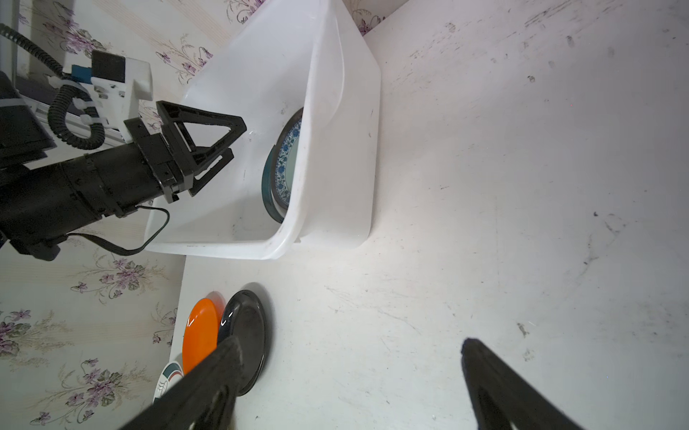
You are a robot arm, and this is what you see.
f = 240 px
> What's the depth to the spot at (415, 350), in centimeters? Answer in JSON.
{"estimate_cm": 25.0}
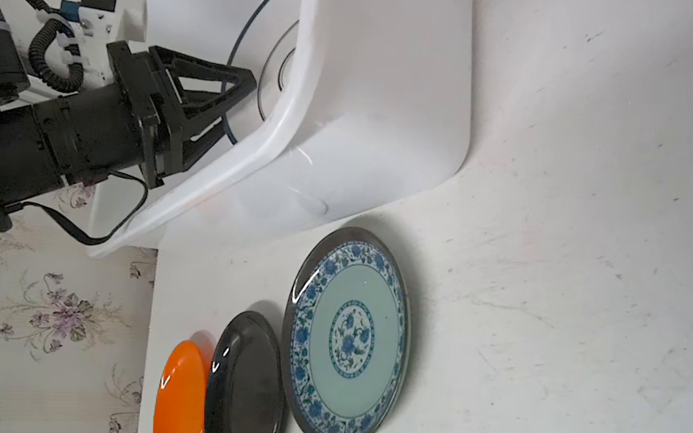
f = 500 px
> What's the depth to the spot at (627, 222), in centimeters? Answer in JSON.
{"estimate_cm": 23.9}
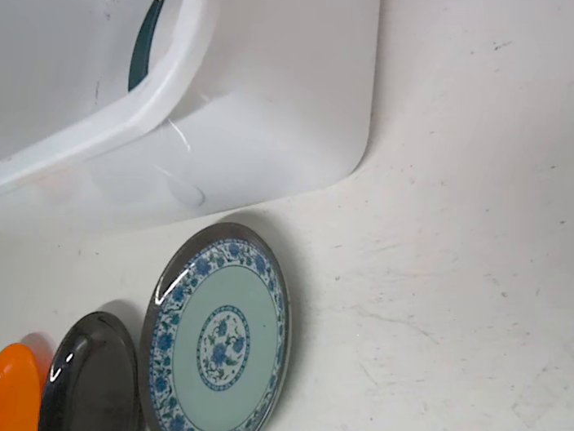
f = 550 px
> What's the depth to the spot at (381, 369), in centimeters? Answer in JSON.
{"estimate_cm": 28.4}
